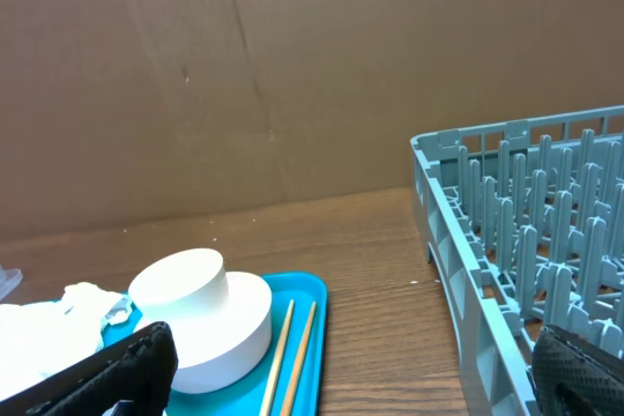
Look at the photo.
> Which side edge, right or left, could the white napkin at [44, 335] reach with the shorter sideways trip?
Left.
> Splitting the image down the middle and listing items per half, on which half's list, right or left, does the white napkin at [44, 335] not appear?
Right.
